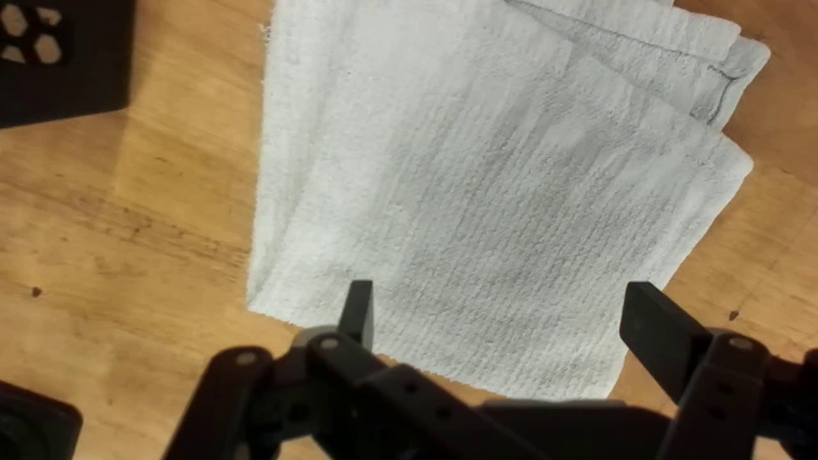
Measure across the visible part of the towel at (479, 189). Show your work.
Actual size: about 23.9 cm
Edges: (260, 171), (722, 209)
Size in pixels = sqrt((722 - 260)^2 + (209 - 171)^2) = 464 px
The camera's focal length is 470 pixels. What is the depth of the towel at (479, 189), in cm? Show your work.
Distance = focal length * actual size / size in pixels = 470 * 23.9 / 464 = 24.2 cm
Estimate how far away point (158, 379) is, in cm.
28.4
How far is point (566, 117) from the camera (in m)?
0.23
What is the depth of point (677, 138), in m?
0.23
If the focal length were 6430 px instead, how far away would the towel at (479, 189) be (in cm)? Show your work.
Distance = focal length * actual size / size in pixels = 6430 * 23.9 / 464 = 331.2 cm
